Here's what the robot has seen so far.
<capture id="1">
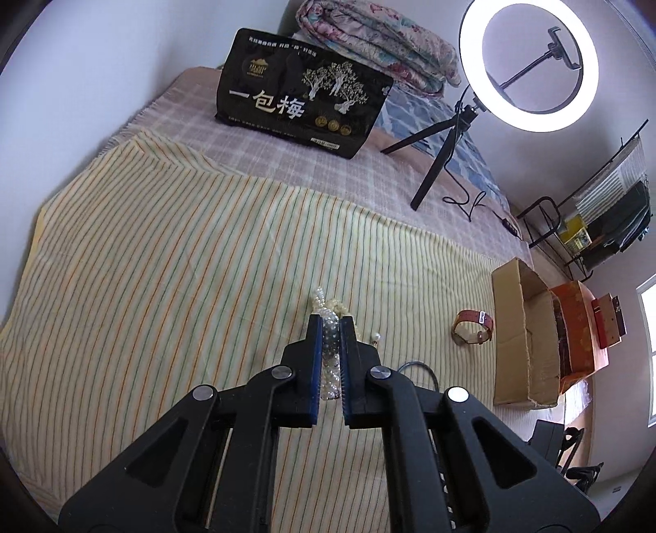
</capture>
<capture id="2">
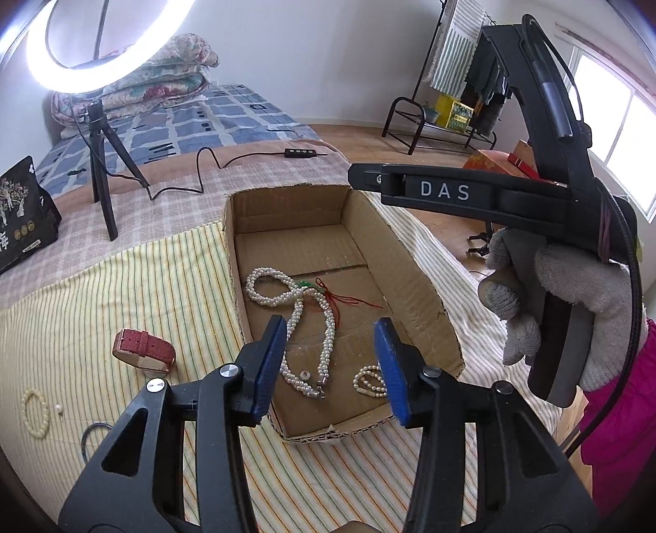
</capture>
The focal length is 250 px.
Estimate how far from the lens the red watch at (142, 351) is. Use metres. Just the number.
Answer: 0.142
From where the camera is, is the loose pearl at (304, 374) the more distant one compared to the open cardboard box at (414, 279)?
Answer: no
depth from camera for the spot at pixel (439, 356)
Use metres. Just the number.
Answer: 0.211
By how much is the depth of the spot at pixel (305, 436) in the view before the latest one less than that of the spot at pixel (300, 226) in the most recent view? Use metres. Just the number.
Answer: 0.157
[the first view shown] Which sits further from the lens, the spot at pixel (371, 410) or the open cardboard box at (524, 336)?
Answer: open cardboard box at (524, 336)
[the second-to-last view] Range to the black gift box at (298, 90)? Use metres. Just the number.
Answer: 0.293
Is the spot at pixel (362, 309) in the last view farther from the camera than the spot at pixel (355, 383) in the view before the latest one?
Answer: yes
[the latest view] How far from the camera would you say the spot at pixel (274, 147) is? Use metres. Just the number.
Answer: 0.517
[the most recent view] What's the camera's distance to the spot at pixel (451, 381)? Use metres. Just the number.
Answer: 0.067
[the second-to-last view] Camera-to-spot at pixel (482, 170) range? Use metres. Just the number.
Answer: 0.798
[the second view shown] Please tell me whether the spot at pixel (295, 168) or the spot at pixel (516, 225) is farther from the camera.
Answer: spot at pixel (295, 168)
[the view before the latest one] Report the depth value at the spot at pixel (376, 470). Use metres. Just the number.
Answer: 0.180
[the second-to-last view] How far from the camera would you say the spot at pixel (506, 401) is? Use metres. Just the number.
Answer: 0.252
